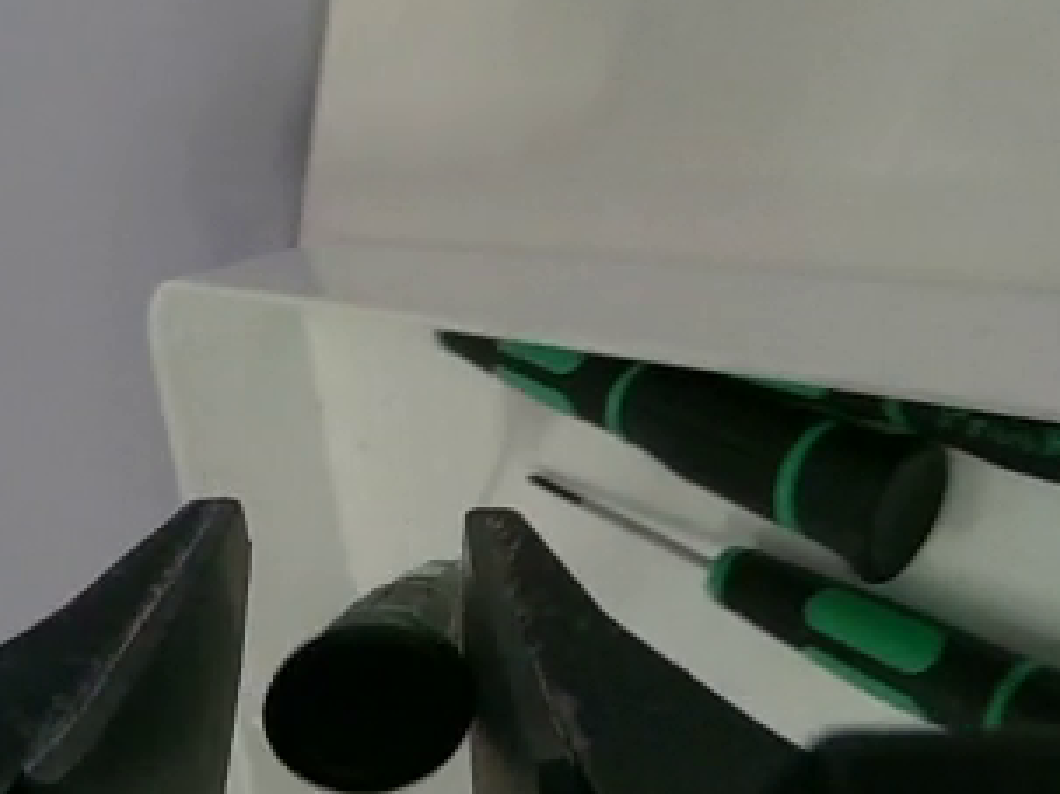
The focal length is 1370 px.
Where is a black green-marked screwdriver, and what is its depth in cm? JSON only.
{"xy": [921, 666], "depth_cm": 17.4}
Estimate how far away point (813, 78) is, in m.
0.179
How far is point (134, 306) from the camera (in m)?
0.308
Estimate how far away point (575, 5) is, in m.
0.210
